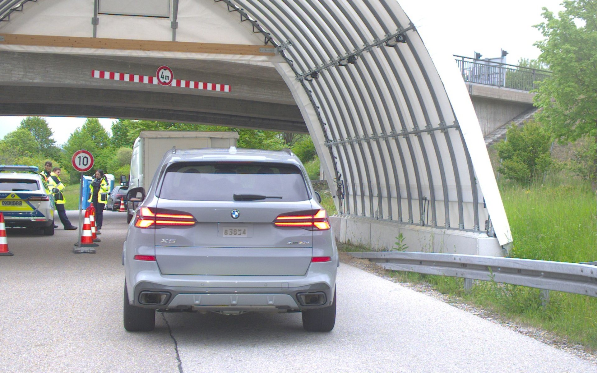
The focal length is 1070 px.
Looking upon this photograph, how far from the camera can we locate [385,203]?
24.2 m

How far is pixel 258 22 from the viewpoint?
2640 cm

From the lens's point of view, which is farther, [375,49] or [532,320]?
[375,49]

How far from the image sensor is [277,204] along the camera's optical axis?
9165mm

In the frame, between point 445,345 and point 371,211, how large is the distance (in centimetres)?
1557

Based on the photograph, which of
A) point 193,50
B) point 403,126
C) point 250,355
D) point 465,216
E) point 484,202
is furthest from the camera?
point 193,50

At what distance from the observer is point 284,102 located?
49130 mm

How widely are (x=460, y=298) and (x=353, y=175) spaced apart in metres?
12.8

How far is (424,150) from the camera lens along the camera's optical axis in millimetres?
20327

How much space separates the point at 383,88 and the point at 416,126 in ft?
4.94

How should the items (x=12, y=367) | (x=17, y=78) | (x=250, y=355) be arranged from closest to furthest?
(x=12, y=367), (x=250, y=355), (x=17, y=78)

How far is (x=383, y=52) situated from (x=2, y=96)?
24227 mm

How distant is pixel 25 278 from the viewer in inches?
590

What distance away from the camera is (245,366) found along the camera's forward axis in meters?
8.45

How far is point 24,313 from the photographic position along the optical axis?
37.3 feet

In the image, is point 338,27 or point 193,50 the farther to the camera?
point 193,50

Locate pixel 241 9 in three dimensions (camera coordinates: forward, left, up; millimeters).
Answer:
(26325, 1360, 4245)

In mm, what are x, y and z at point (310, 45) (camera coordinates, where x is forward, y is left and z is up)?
(24235, -313, 3104)

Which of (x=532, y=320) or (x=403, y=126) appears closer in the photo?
(x=532, y=320)

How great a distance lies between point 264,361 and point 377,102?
14165mm

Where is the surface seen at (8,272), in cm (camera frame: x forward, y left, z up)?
(1594, 430, -133)

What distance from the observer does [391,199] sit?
2350 cm

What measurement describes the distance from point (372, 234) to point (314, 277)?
47.8ft
